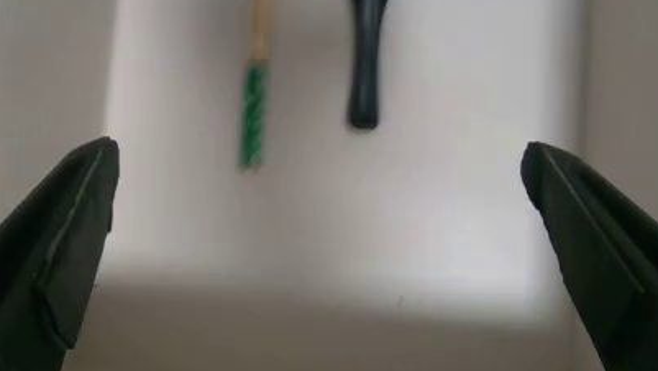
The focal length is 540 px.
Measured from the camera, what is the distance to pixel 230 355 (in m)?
0.364

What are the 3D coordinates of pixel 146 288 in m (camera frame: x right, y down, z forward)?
(-0.125, 0.071, 0.364)

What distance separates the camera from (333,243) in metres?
0.380

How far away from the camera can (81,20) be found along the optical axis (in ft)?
1.027

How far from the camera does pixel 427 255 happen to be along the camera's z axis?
380mm

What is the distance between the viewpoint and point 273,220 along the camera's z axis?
1.244 ft

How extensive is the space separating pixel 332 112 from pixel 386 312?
14.2cm

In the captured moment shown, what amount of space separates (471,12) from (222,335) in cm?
28.0

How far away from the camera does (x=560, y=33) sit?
14.97 inches

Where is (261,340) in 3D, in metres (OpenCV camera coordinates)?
(-0.046, 0.105, 0.367)

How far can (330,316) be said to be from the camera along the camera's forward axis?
0.373 m

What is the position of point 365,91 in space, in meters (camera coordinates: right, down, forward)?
(0.024, -0.064, 0.369)

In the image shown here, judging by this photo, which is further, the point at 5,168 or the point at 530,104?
the point at 530,104

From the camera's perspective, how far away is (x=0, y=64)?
23.7 centimetres

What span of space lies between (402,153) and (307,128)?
68 millimetres

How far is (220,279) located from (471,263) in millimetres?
173

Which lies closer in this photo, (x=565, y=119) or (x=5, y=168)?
(x=5, y=168)

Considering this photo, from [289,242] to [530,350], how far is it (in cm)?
17.5

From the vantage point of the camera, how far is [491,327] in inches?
14.68

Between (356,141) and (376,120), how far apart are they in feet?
0.067
